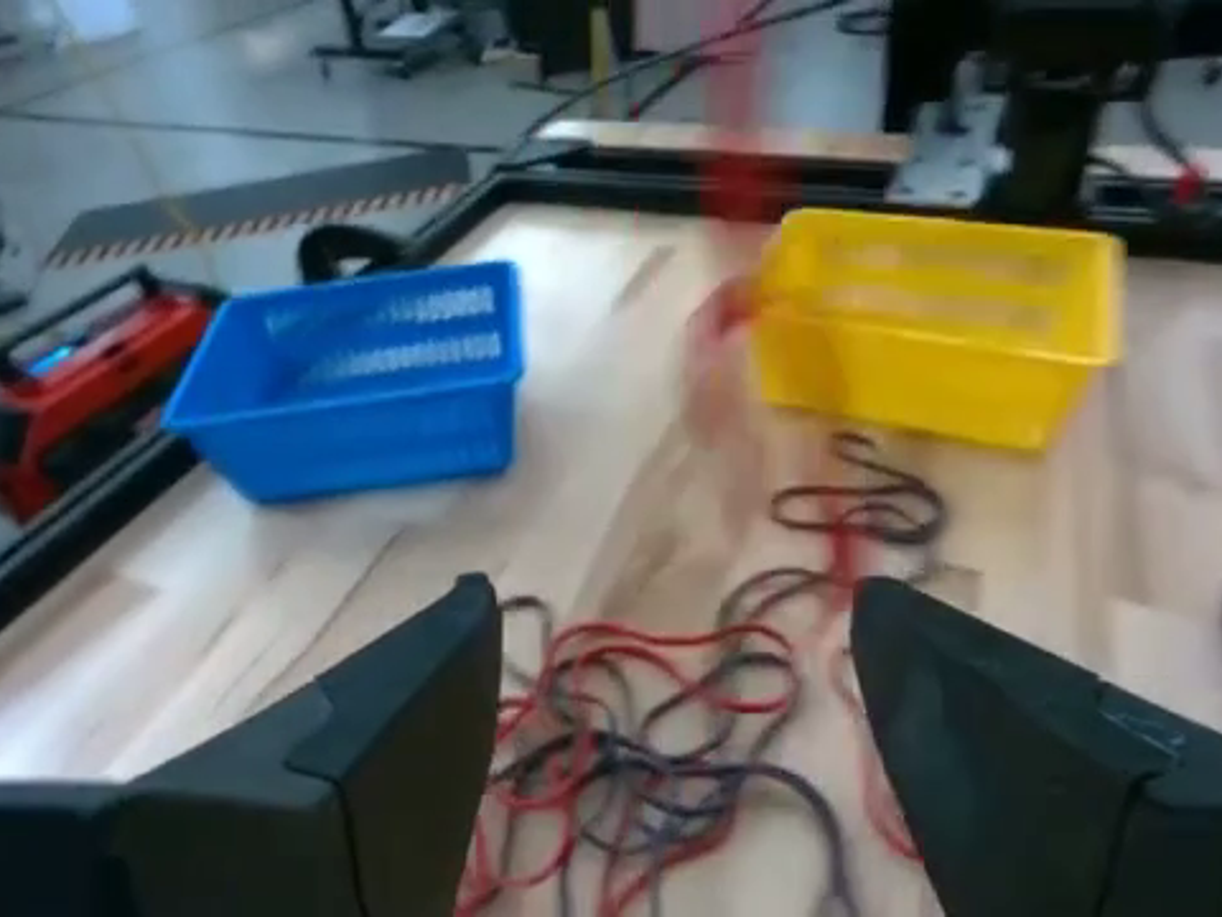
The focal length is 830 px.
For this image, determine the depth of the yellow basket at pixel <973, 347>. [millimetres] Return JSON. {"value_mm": 327}
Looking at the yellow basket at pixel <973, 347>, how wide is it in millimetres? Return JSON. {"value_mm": 140}
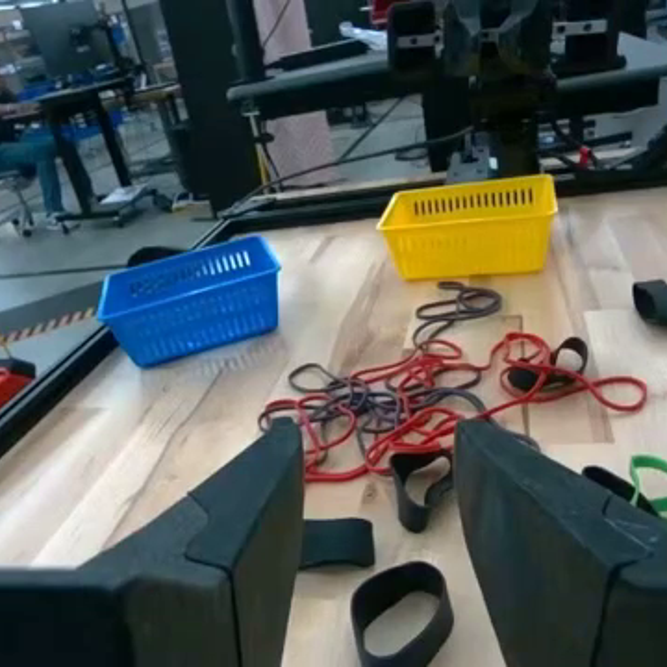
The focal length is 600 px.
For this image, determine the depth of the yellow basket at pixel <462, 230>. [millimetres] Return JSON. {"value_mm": 511}
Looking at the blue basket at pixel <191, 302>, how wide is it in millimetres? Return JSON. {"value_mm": 136}
